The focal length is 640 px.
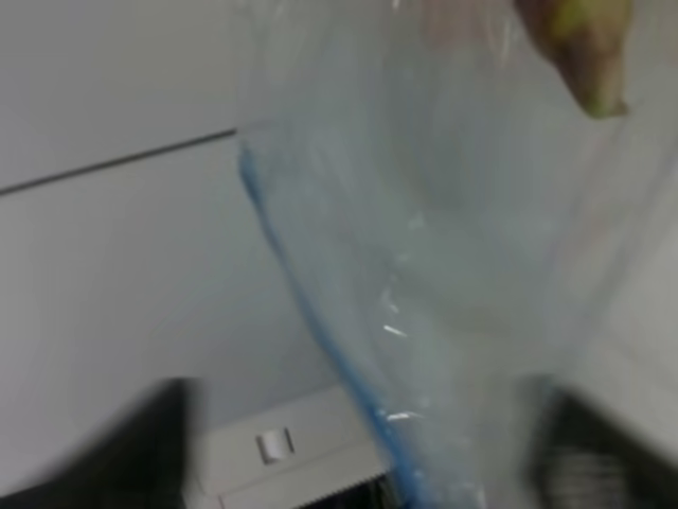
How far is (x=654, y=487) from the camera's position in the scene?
8.0 centimetres

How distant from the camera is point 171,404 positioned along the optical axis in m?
0.103

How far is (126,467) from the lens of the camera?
87mm

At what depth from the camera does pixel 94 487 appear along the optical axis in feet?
0.269

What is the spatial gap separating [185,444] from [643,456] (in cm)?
6.8

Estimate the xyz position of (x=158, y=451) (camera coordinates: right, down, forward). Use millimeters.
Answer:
(-26, 28, 93)

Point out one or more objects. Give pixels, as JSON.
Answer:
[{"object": "bag", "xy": [456, 244]}]

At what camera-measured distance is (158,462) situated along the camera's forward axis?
9.2 cm

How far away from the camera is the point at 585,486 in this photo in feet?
0.290

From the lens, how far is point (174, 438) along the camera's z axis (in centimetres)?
9.8

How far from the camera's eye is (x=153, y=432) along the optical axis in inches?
3.75

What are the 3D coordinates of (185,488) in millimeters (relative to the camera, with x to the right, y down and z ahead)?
(-24, 37, 104)
